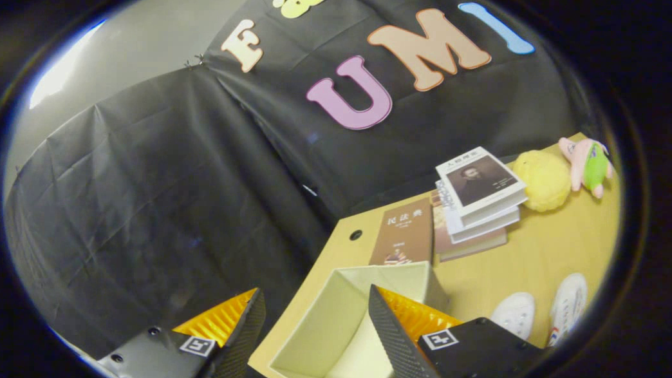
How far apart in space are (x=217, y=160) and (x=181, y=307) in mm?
730

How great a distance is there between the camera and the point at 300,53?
2.292ft

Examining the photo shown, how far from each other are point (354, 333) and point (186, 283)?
635 mm

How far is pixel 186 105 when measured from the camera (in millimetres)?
825

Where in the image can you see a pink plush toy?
(586, 165)

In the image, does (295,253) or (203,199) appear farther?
(295,253)

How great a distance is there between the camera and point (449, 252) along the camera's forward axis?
0.42 m

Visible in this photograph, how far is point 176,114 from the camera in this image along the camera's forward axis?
780 mm

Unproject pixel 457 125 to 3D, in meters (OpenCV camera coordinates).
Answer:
(0.457, -0.283, 0.666)

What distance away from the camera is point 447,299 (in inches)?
12.26

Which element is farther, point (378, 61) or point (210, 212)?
point (210, 212)

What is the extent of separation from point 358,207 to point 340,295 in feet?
2.22

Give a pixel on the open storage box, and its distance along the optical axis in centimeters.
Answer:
(344, 330), 33.7 centimeters

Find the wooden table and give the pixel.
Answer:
[544, 252]

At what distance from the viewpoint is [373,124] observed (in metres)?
0.81

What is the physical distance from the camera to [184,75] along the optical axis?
33.46 inches

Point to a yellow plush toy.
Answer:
(542, 179)

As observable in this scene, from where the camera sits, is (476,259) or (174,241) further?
(174,241)

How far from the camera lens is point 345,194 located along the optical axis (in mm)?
1050

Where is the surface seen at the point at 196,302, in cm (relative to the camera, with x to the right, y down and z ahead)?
(-51.2, 47.5, 54.4)

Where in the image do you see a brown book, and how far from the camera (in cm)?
(404,234), 54.6 cm

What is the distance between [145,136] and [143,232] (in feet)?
1.71
